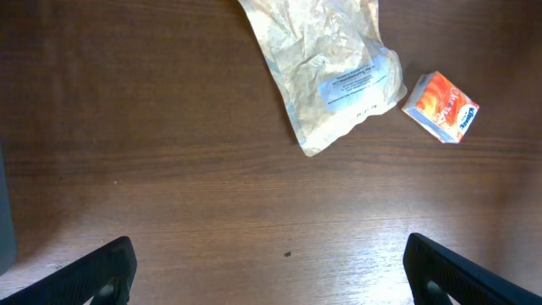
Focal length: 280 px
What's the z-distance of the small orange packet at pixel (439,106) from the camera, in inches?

That's 12.1 in.

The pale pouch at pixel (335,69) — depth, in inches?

It's about 11.2 in away.

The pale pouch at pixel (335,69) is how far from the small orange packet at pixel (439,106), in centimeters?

Around 12.9 cm.

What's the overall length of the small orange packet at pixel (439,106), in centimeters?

Roughly 7.8 cm.

